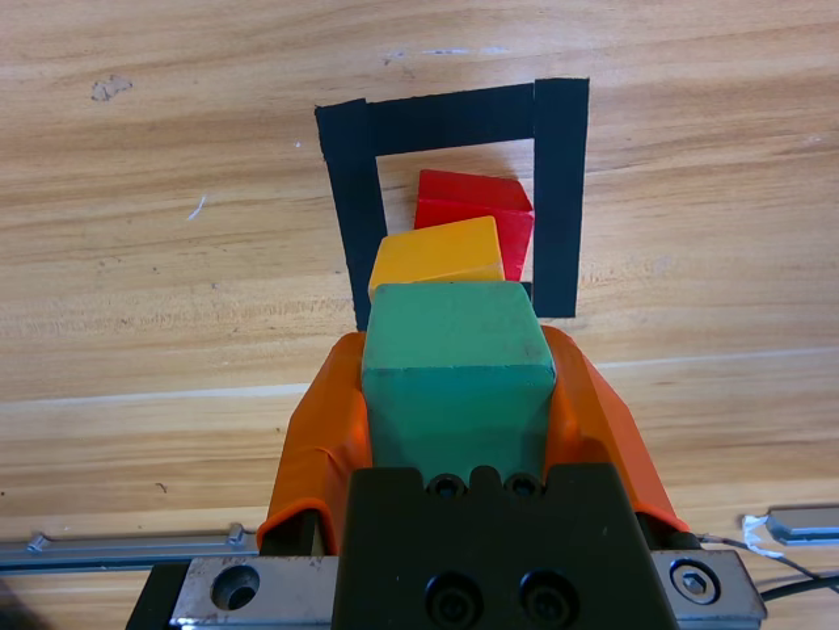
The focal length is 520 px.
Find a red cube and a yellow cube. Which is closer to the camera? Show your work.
Red cube: pixel (450, 197), depth: about 17.7 cm
Yellow cube: pixel (462, 250), depth: about 15.4 cm
Compare the depths: 15.4 < 17.7
Answer: yellow cube
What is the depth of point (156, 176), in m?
0.212
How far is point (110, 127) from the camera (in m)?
0.202
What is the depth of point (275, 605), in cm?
7.2
